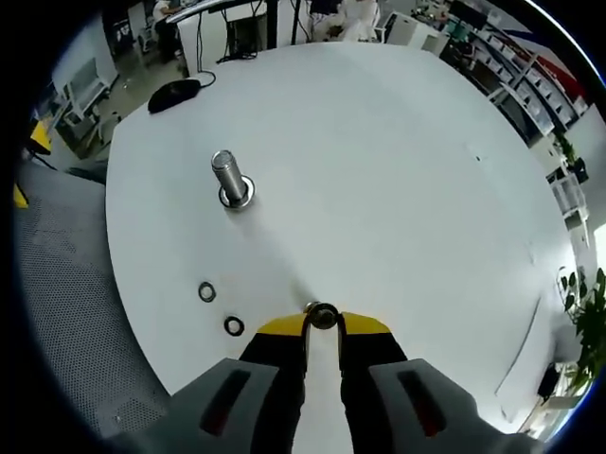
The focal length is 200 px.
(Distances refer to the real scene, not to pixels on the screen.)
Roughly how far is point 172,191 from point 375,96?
0.35 meters

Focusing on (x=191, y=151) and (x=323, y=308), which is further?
(x=191, y=151)

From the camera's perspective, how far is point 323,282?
0.17 meters

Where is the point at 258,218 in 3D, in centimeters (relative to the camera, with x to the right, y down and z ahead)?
(-5.4, -0.8, 18.9)

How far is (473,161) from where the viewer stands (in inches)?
10.79

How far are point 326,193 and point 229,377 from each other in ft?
0.61

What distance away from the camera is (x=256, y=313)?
6.24 inches

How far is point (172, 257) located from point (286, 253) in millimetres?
121

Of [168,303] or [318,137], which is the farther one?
[318,137]

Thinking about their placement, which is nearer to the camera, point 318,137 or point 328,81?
point 318,137

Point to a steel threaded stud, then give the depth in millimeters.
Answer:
(227, 179), 147 millimeters

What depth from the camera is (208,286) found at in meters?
0.16

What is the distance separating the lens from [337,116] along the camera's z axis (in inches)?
9.97

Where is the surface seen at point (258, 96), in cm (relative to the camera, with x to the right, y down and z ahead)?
(-8.8, -20.3, 25.7)

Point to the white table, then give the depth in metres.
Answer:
(379, 170), 0.226 metres

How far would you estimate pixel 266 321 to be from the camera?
15.7 centimetres

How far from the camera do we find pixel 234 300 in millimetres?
160

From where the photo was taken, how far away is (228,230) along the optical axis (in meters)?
0.18

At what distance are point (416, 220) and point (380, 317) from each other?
0.12m

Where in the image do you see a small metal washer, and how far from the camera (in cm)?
(323, 315), 11.9 cm
